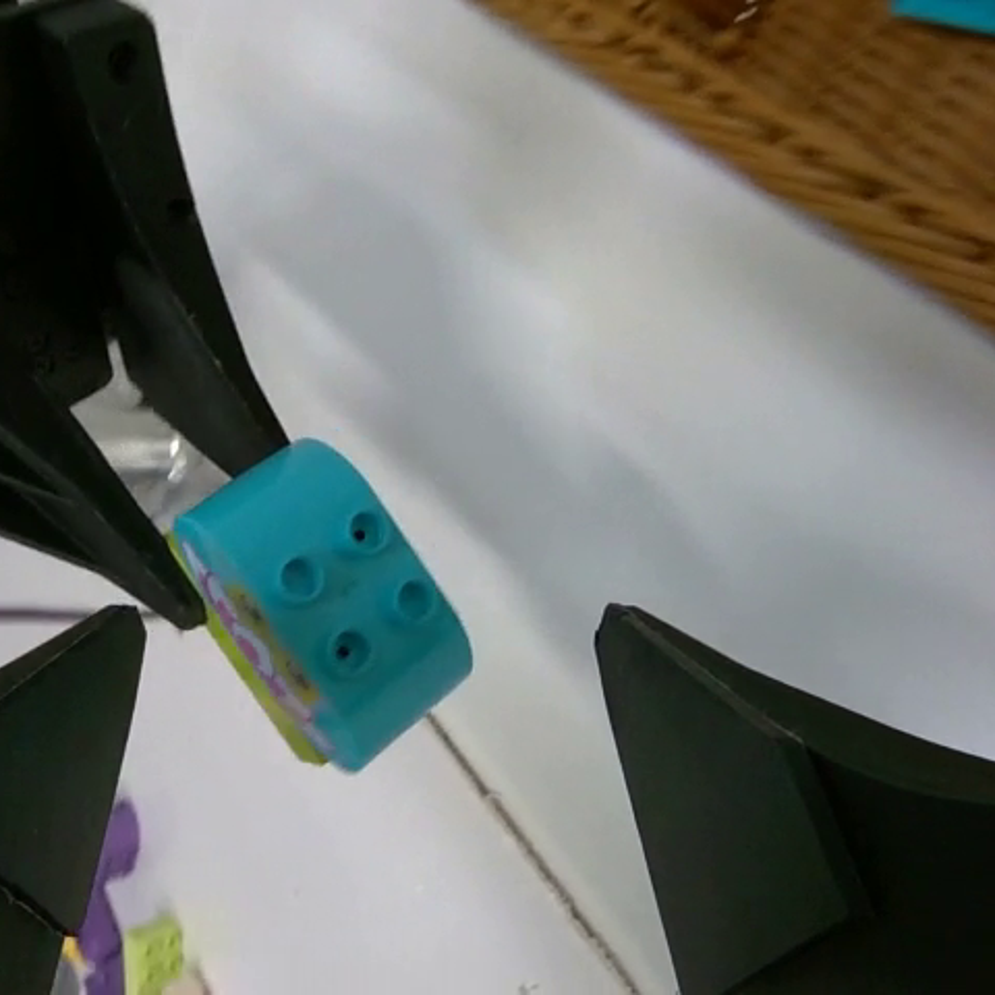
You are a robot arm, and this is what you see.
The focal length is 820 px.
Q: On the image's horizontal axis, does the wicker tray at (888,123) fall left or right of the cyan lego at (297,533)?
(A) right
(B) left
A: (A) right
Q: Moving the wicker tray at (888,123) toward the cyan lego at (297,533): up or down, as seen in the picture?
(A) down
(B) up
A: (A) down
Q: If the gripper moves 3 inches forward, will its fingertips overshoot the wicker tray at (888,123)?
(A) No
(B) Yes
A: (A) No
